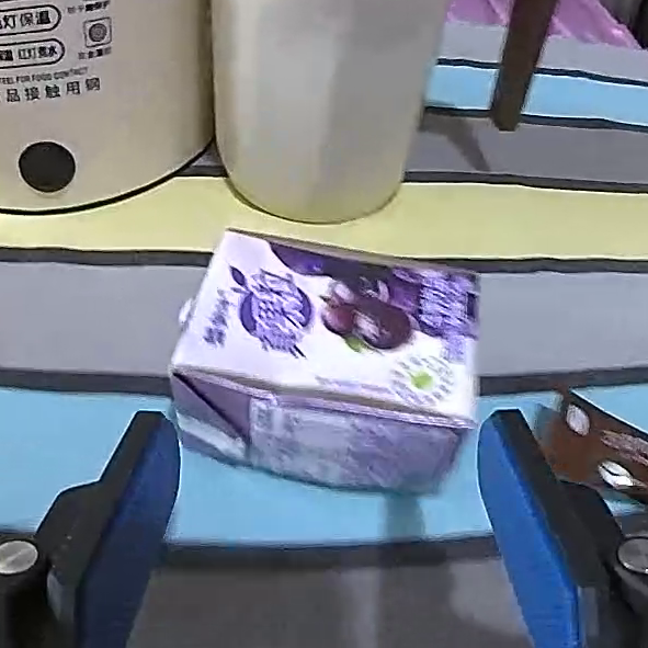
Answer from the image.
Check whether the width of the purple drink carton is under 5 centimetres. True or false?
False
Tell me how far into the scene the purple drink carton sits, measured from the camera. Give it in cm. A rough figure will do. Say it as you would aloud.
Sixteen centimetres
